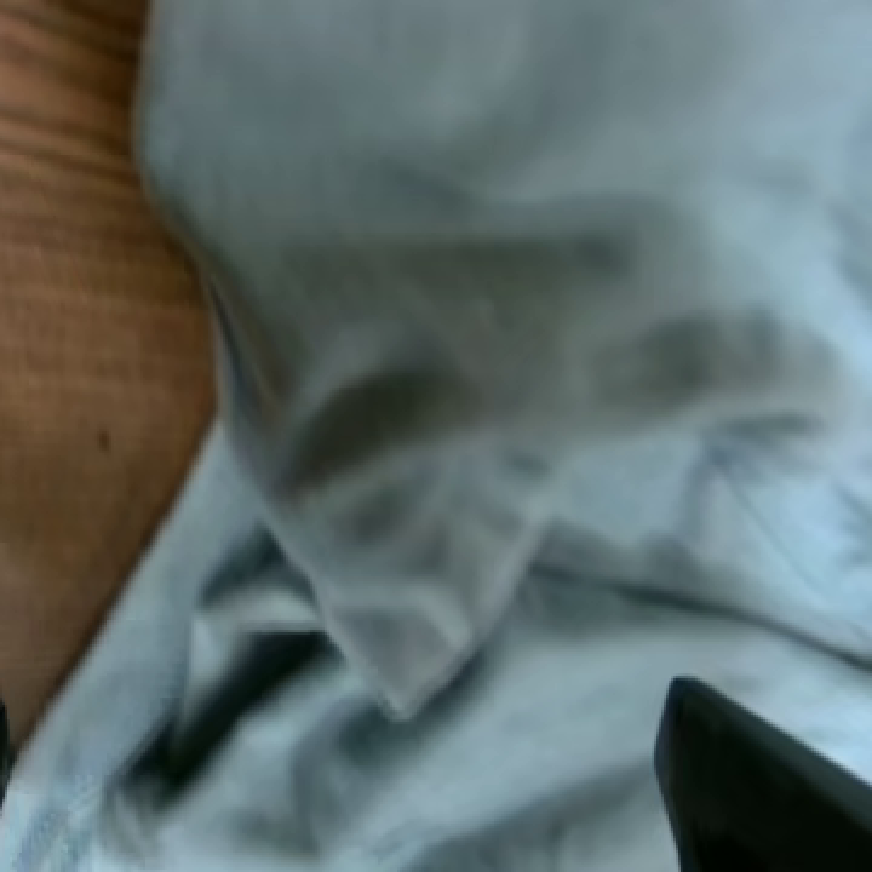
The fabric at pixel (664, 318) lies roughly 7.9 cm from the fingertips.
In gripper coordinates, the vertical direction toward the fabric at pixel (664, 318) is up.
